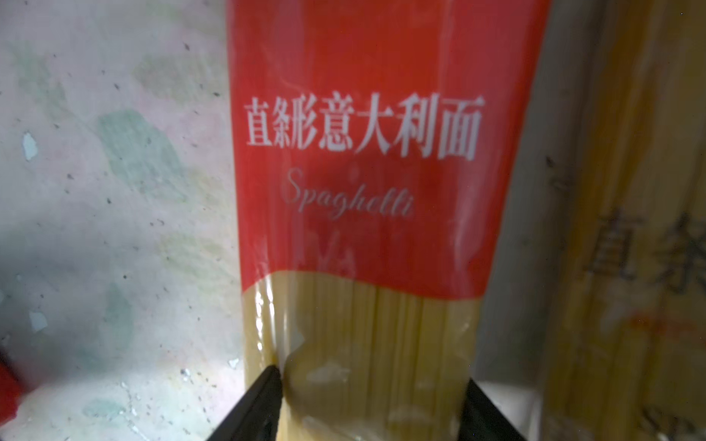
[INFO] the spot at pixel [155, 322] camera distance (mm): 129
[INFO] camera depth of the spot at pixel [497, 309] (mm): 89
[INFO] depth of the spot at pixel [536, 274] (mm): 84
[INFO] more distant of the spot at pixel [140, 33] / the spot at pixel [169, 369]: spot at pixel [169, 369]
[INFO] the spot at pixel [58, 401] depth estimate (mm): 160
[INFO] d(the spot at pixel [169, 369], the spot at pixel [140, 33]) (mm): 144
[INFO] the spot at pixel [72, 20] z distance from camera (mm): 109
